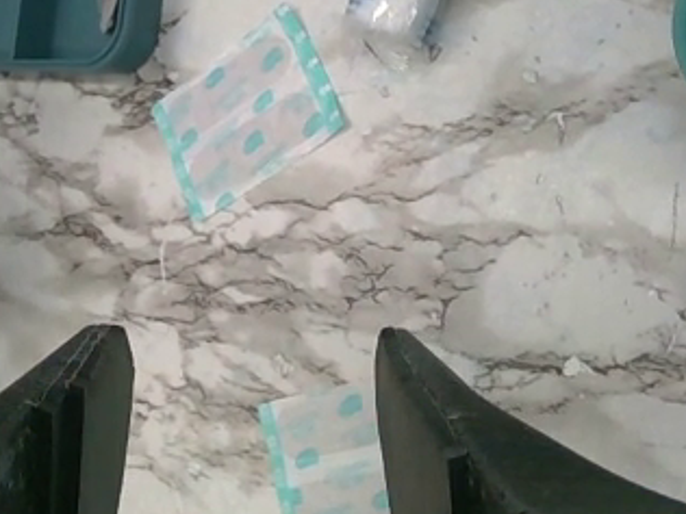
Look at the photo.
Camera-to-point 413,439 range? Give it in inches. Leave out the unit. 4.1
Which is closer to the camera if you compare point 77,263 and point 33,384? point 33,384
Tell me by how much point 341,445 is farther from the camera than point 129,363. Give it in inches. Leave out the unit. 8.3
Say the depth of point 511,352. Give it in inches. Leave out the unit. 12.8
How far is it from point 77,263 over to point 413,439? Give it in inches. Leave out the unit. 14.0
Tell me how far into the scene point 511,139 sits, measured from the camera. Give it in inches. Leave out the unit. 12.9
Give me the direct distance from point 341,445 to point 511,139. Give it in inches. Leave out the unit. 5.6
